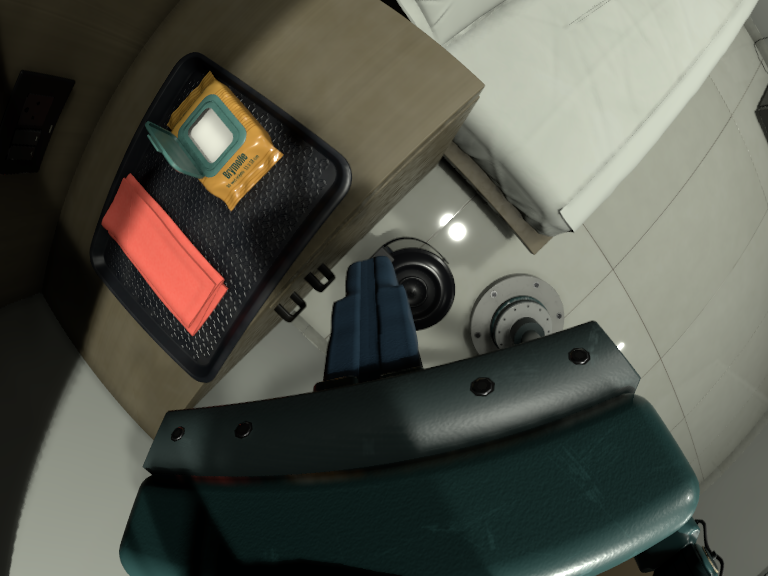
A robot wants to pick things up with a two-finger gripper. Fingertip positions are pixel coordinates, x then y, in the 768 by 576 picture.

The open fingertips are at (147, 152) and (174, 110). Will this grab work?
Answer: Yes

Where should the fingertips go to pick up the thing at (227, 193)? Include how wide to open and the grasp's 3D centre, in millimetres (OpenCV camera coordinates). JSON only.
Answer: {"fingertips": [[166, 177], [196, 142]], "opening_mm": 50, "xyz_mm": [-196, -123, 258]}

